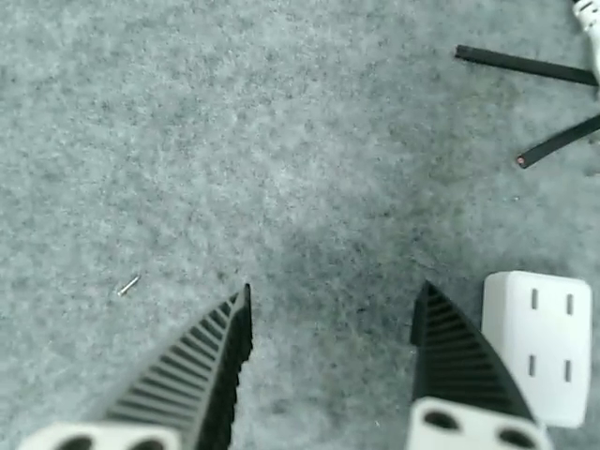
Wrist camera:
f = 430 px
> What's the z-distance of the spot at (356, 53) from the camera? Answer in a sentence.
The depth of the spot at (356, 53) is 15.1 centimetres.
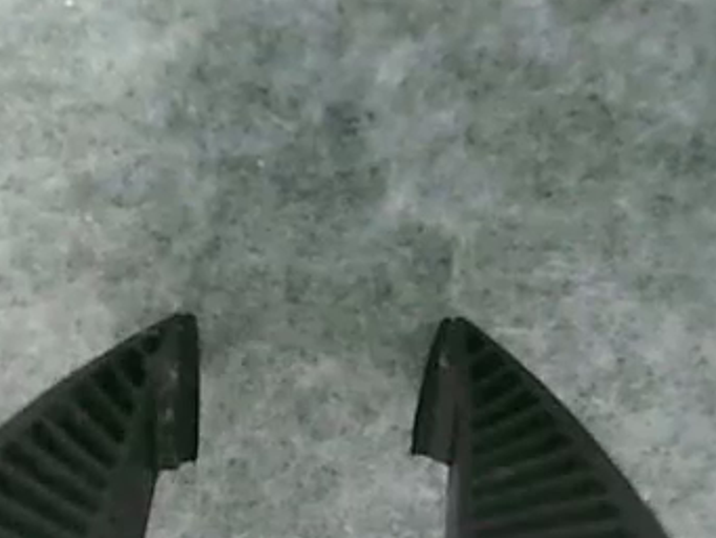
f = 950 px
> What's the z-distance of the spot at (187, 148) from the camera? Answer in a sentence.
The depth of the spot at (187, 148) is 11.8 centimetres.
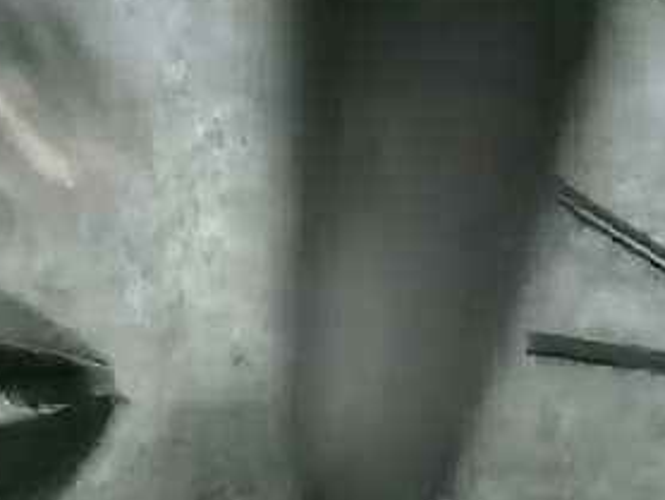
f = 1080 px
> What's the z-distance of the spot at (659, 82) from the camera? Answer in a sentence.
The depth of the spot at (659, 82) is 28.4 centimetres.
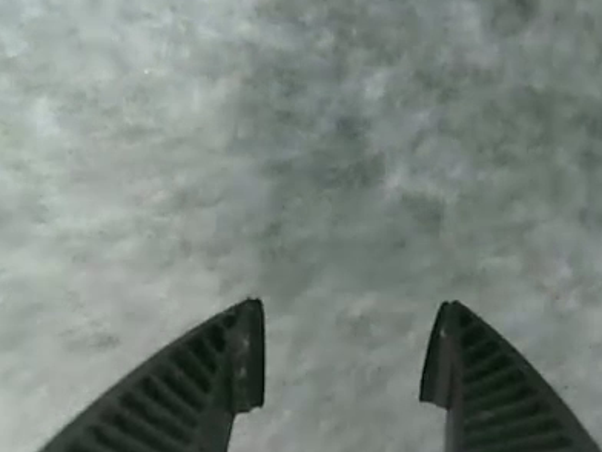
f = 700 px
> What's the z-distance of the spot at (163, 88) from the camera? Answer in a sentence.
The depth of the spot at (163, 88) is 12.2 centimetres.
